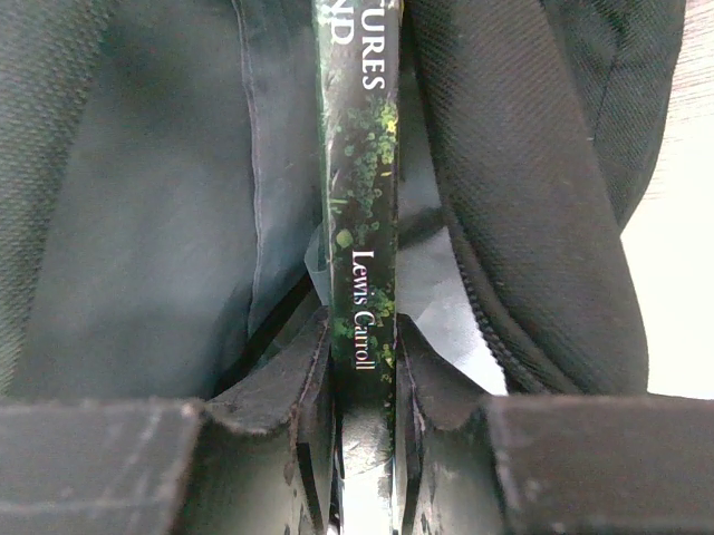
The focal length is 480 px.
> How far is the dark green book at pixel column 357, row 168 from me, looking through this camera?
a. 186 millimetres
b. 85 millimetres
b. 85 millimetres
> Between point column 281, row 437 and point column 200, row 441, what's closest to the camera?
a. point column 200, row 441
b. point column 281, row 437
a. point column 200, row 441
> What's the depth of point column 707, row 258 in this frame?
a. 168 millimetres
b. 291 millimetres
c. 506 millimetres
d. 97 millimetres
b. 291 millimetres
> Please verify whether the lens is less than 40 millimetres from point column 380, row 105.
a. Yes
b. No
b. No
